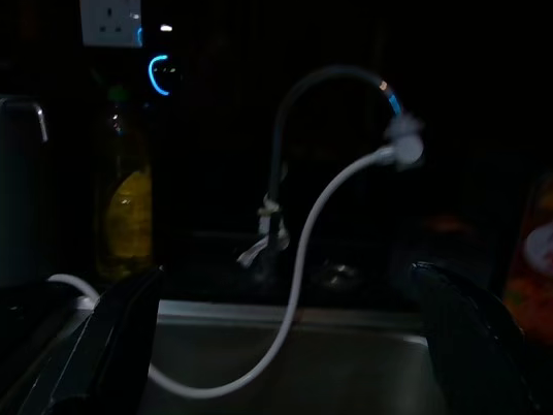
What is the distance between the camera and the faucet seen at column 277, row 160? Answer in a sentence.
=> Relative to the camera, the faucet seen at column 277, row 160 sits at a depth of 53.2cm.
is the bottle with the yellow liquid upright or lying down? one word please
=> upright
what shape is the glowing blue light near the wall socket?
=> it's a curved arc, like part of a ring.
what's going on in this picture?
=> it's a dark view of a kitchen sink with a tall curved faucet, a white hose attached to it, a bottle of yellow liquid and a wall socket behind, with dark gripper fingers at the edges.
